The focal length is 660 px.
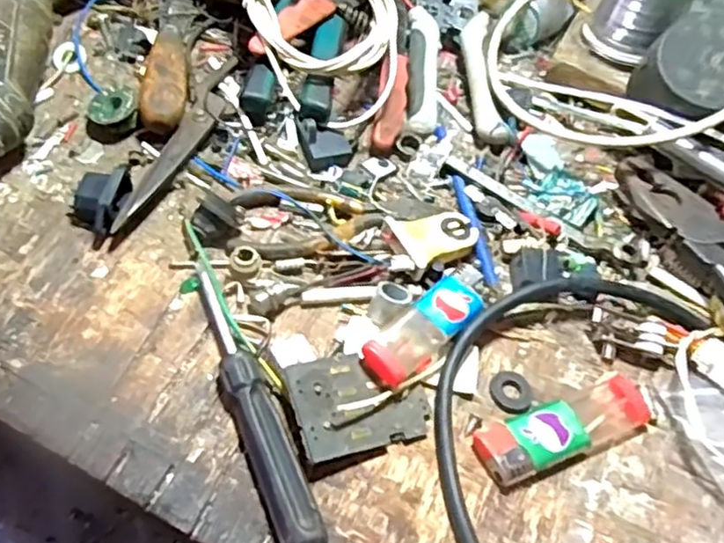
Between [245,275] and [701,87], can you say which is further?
[701,87]

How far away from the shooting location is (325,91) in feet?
1.246

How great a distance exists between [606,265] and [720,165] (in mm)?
83

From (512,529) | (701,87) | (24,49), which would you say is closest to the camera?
(512,529)

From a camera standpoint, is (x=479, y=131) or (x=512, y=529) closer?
(x=512, y=529)

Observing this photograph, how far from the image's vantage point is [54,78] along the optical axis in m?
0.378

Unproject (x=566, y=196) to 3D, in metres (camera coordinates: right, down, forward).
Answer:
(0.113, -0.045, 0.403)

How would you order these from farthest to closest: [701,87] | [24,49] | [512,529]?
[701,87] → [24,49] → [512,529]

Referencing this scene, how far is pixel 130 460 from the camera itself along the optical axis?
0.903 feet

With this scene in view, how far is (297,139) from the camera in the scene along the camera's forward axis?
0.388 metres

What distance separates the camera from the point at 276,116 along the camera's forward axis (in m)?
0.396

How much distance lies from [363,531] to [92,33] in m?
0.342

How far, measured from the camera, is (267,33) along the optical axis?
378 millimetres

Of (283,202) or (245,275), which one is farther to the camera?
(283,202)

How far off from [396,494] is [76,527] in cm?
89.5

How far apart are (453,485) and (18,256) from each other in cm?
23.2

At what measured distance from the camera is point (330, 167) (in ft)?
1.259

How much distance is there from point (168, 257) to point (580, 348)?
212 millimetres

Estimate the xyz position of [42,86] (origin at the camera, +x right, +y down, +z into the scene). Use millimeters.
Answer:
(-196, -113, 370)

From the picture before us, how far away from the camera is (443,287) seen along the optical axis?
338 mm

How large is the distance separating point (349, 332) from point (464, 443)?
0.070m

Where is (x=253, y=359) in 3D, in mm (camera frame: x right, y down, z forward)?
(-51, 39, 296)

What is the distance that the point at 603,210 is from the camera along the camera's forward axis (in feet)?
1.342
